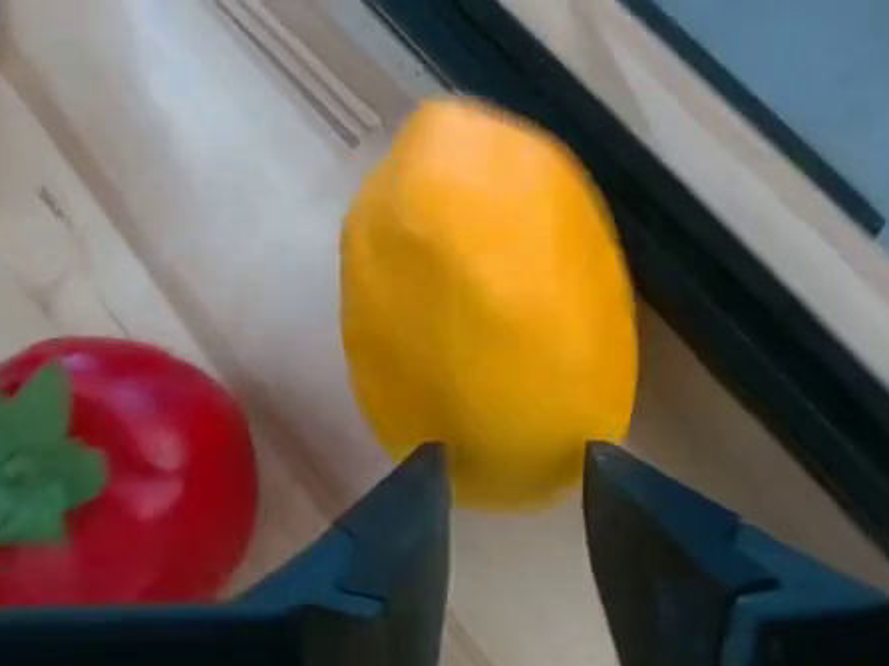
Tell me whether the yellow fruit @ (488,325) is above or below the gripper axis in the wrist view, and how far. Tell me briefly.
1.0 in up.
Where does the yellow fruit @ (488,325) sit laterally compared with the fingertips? Tell me briefly.
Something like 0.3 in to the left.
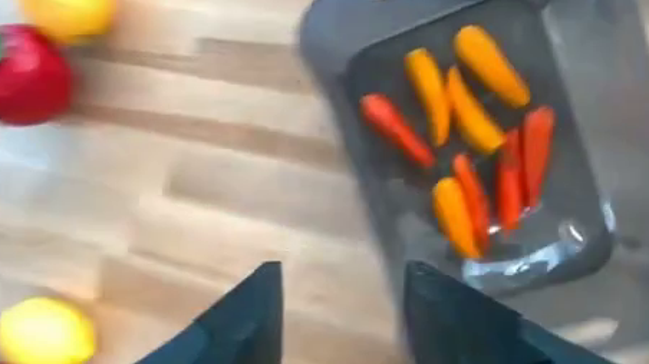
Tell me whether the red fruit @ (10,69) is above or below the gripper axis in the wrist view, and how far. Tell me briefly.
1.3 in up.
Where does the red fruit @ (10,69) sit laterally compared with the fingertips? Tell me briefly.
Something like 7.6 in to the left.
